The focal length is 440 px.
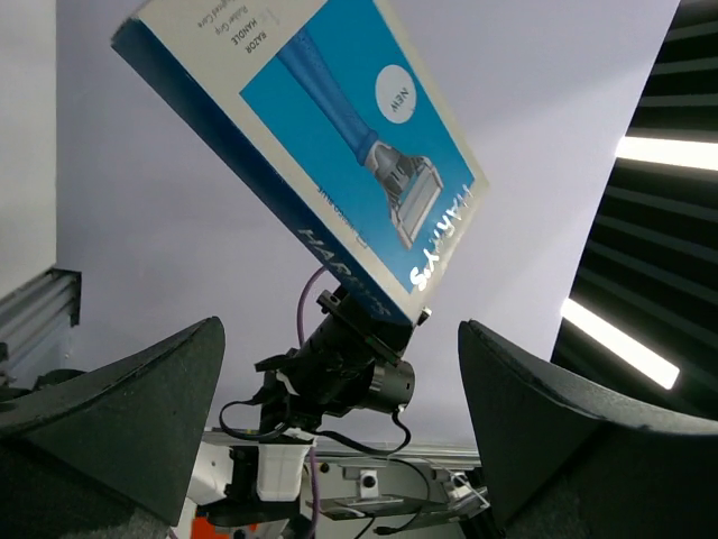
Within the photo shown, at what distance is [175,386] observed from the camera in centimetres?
10.9

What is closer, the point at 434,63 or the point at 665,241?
the point at 434,63

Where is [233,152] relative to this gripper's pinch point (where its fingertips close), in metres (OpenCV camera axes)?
(-0.045, -0.067, 0.029)

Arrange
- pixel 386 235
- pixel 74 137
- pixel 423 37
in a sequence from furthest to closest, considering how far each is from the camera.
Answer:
pixel 423 37
pixel 74 137
pixel 386 235

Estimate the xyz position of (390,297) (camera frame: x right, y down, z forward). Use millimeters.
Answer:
(17, 11, 224)

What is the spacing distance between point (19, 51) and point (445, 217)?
0.527 meters

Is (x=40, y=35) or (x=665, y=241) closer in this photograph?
(x=40, y=35)

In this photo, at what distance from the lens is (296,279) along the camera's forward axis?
2.630ft

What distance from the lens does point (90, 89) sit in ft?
2.093

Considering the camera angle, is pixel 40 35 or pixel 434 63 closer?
pixel 40 35

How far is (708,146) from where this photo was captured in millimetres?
1736

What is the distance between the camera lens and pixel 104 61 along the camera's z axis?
0.630m

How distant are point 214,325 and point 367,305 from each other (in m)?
0.117

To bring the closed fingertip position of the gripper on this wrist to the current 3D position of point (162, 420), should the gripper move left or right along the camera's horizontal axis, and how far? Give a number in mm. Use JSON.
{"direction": "left", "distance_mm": 40}

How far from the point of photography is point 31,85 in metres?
0.518

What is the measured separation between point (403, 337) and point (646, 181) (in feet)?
7.125

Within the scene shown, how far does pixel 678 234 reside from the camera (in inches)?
73.89

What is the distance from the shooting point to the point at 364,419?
37.04 inches

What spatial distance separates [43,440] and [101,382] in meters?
0.026

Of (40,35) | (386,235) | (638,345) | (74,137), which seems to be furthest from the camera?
(638,345)

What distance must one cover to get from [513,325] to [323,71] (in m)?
0.838

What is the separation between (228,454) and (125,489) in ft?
1.541

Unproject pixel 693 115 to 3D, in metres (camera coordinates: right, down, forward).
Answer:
(1.389, -0.656, 1.795)

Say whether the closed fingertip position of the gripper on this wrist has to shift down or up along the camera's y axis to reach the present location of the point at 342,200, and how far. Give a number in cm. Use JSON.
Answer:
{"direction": "up", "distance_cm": 5.1}

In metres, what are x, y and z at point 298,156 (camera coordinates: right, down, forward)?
(-0.024, -0.049, 0.184)

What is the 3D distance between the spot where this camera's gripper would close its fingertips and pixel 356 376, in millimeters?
271

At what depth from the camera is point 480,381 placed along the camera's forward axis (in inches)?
4.79
